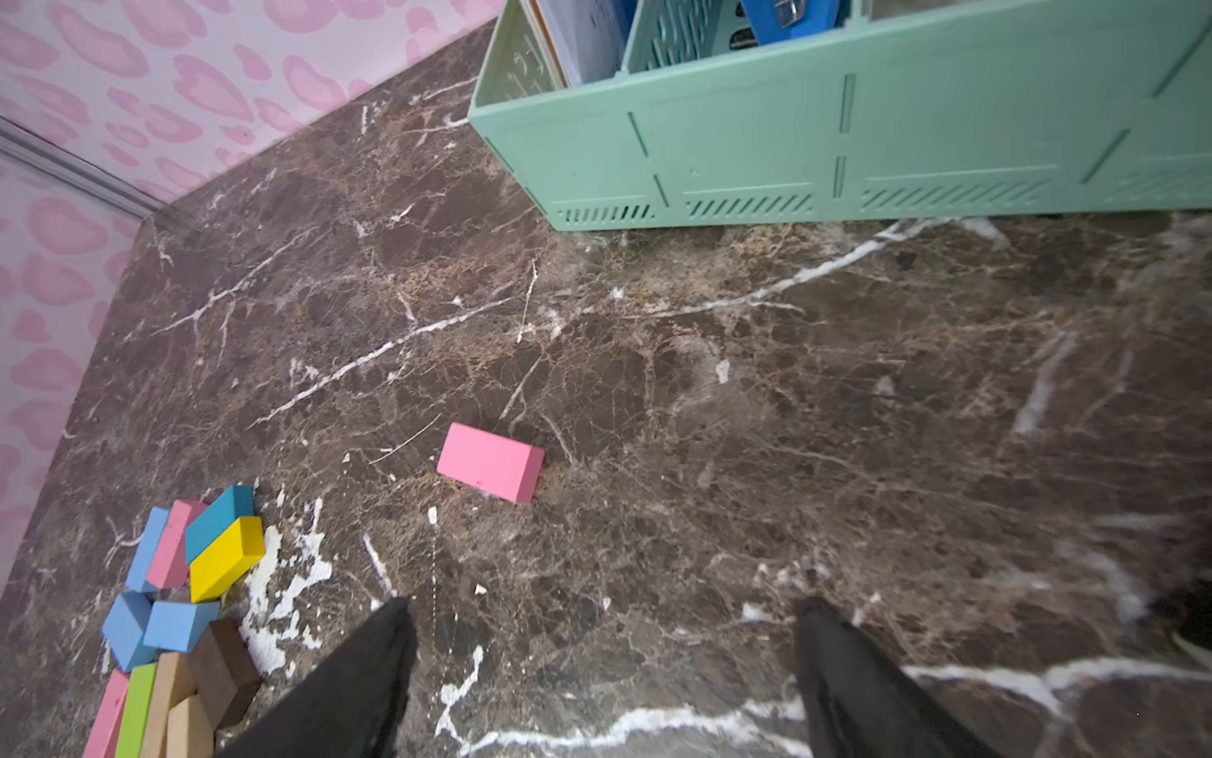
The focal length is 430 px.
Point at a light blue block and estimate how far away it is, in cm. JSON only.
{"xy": [233, 503], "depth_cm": 32.6}
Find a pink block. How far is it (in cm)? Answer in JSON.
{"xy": [490, 462], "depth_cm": 23.6}
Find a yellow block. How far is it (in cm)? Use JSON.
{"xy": [237, 548], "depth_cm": 30.7}
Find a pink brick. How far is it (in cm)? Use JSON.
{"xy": [120, 685], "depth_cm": 32.2}
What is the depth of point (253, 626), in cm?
30.0
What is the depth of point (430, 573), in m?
0.250
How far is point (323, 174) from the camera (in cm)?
43.8
